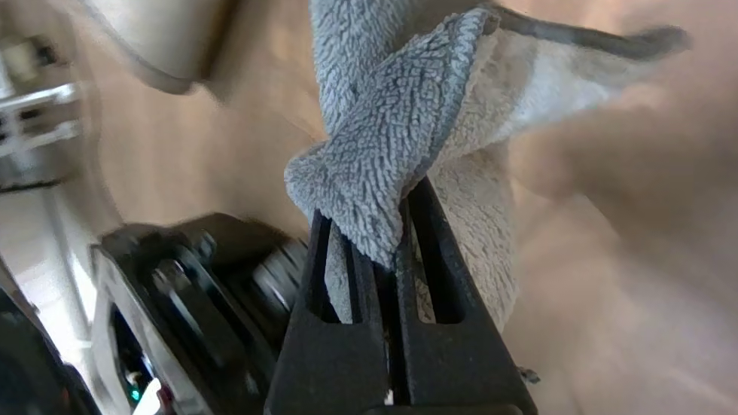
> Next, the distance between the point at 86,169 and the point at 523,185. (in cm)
139.1 cm
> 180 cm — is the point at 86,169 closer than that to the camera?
yep
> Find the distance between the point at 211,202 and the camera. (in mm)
787 mm
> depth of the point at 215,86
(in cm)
65.5 cm
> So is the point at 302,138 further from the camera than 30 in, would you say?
nope
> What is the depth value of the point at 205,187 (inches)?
30.9 in
